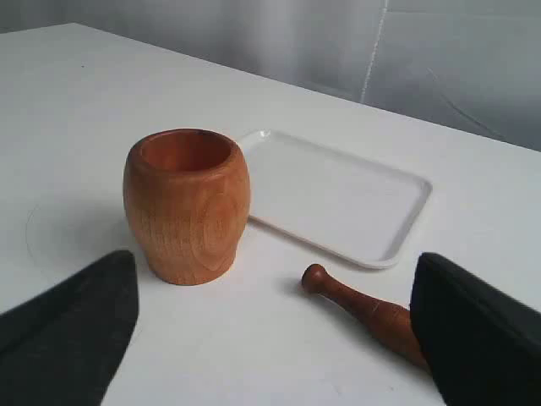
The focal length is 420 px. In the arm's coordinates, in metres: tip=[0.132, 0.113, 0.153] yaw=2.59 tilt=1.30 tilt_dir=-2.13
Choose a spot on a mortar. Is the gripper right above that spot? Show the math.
Mortar: at (188, 207)
Going straight down, the gripper lands: below the picture
Offset right in the picture ~ -0.054 m
Offset up in the picture ~ 0.155 m
Picture right, in the arm's axes = (cos(yaw), sin(yaw)) = (cos(2.59), sin(2.59)) = (-0.852, 0.524)
Picture up, in the arm's axes = (-sin(yaw), cos(yaw)) = (-0.524, -0.852)
Move = offset right * picture right + offset up * picture up = -0.054 * (-0.852, 0.524) + 0.155 * (-0.524, -0.852) = (-0.035, -0.160) m
New position = tip + move = (0.132, 0.113) + (-0.035, -0.160) = (0.097, -0.047) m
Length of the move = sqrt((-0.035)**2 + (-0.160)**2) = 0.164 m
Lined up (within 0.02 m)? 0.164 >= 0.02, so no
